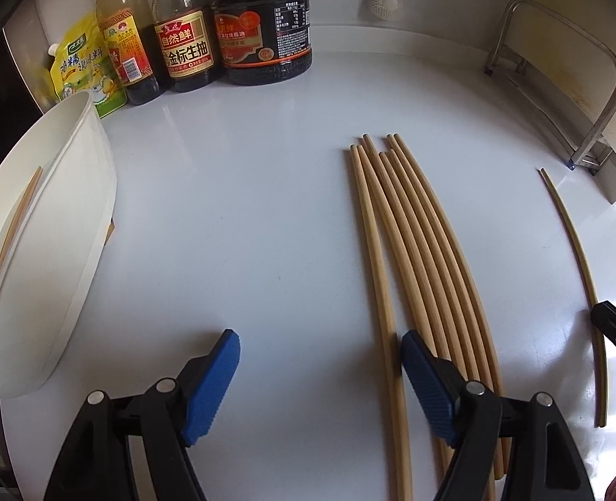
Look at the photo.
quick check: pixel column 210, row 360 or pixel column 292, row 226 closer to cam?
pixel column 210, row 360
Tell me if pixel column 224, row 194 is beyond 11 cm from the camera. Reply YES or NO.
YES
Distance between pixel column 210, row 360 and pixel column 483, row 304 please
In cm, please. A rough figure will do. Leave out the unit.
14
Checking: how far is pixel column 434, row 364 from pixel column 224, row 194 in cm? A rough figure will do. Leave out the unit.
15
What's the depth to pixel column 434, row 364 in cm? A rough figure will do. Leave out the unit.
8
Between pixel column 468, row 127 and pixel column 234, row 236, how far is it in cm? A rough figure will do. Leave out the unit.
23
